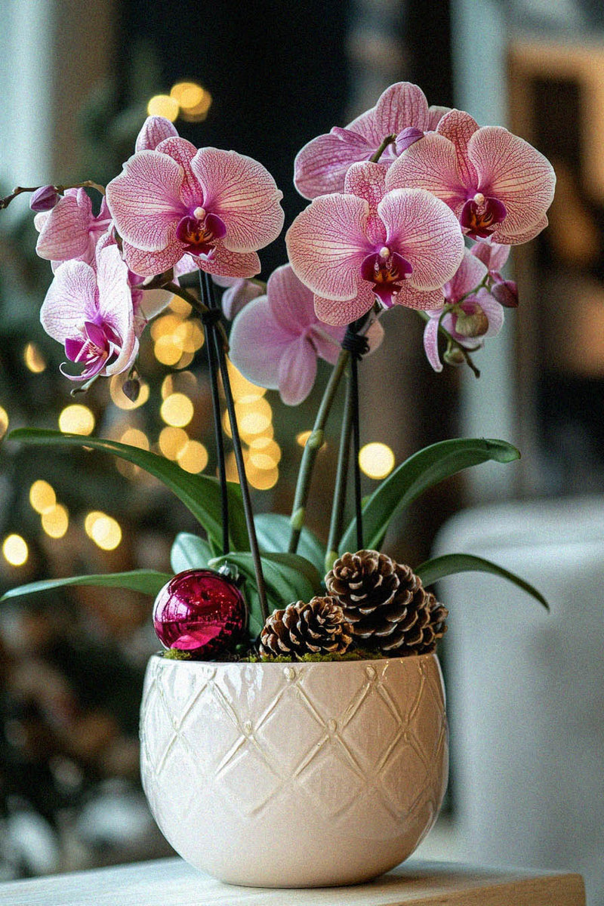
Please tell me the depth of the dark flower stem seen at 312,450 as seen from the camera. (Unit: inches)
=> 34.0 in from the camera.
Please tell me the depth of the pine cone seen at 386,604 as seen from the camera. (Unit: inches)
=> 31.7 in from the camera.
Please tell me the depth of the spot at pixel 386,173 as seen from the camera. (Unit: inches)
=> 30.8 in from the camera.
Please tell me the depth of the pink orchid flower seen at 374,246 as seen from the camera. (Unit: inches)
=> 30.8 in from the camera.
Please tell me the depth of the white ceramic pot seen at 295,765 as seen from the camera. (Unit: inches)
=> 30.5 in from the camera.
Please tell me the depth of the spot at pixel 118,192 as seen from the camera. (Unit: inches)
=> 29.7 in from the camera.
